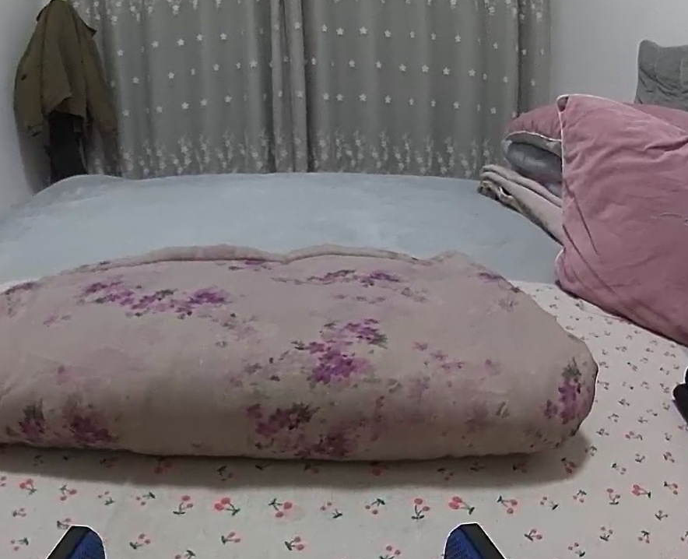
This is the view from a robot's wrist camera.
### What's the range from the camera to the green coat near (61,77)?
It's roughly 1847 mm from the lens.

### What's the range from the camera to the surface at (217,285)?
It's roughly 418 mm from the lens.

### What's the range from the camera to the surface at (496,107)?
It's roughly 2314 mm from the lens.

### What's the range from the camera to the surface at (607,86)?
It's roughly 1748 mm from the lens.

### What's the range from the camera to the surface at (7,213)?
It's roughly 1156 mm from the lens.

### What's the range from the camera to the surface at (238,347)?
It's roughly 313 mm from the lens.

